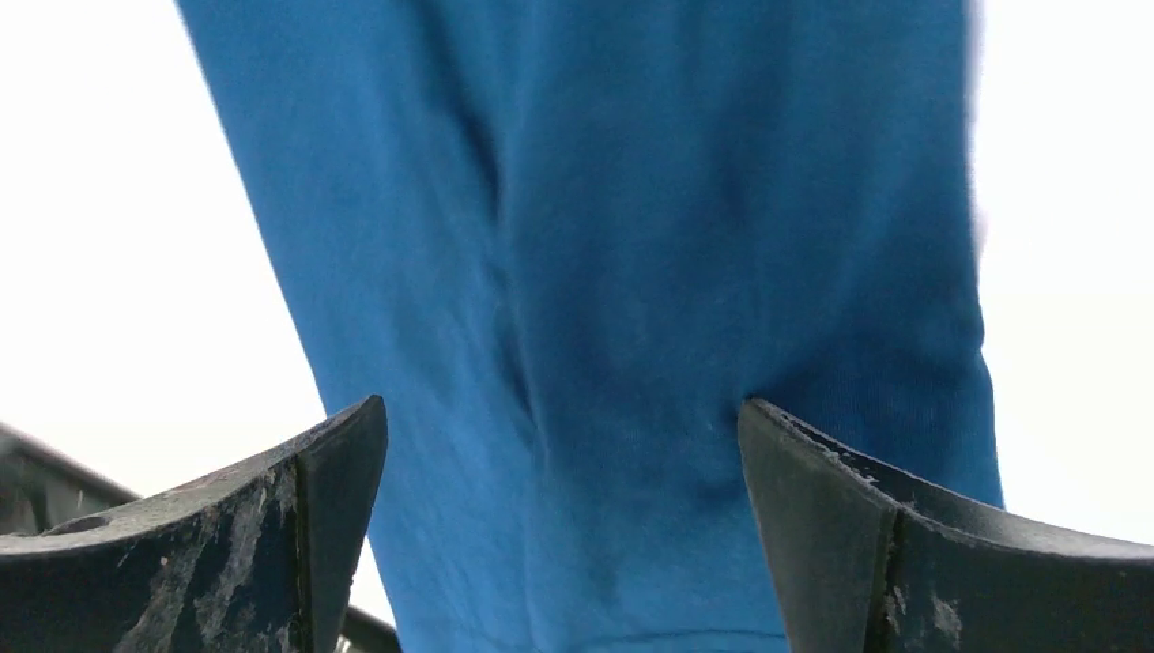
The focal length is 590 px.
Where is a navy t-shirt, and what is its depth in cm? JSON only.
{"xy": [611, 204], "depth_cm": 13.9}
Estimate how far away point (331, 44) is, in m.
0.157
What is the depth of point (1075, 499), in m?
0.126
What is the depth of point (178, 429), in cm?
26.6
